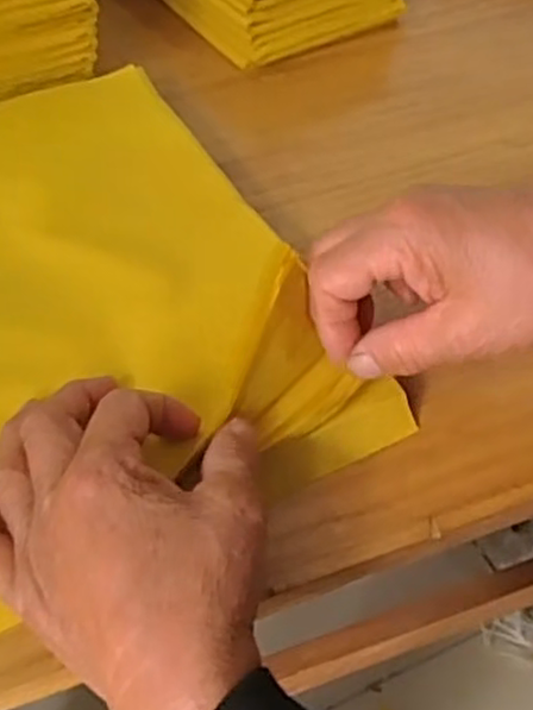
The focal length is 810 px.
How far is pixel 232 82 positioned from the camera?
552 millimetres

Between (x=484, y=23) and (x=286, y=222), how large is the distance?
26.2 cm

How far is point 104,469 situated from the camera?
269 millimetres

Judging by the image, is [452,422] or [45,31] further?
[45,31]

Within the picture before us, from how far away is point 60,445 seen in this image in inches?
11.57

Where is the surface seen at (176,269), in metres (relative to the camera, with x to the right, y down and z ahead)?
(-0.044, -0.041, 0.392)

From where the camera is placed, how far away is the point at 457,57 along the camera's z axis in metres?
0.561

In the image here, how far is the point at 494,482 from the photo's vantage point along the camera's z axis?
337mm

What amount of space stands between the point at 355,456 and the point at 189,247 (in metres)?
0.135

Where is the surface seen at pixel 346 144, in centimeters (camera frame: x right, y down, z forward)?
(4.9, -12.8, 49.9)

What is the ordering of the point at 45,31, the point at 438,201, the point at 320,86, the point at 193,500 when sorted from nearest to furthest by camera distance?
the point at 193,500, the point at 438,201, the point at 45,31, the point at 320,86

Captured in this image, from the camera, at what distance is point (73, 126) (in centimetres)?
47.4

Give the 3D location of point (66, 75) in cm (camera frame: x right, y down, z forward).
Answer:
(-12.6, -17.5, 50.8)

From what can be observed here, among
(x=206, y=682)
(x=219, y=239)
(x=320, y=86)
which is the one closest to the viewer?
(x=206, y=682)

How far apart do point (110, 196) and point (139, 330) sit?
0.330 feet

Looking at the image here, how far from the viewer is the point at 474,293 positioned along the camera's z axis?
29.3 cm

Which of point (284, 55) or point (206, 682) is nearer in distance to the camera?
point (206, 682)

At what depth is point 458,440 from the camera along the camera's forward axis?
350 millimetres

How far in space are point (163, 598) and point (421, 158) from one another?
0.329 meters

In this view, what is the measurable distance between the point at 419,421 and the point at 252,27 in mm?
307

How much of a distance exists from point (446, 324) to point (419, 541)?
8.7 cm

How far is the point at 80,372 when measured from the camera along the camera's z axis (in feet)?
1.155
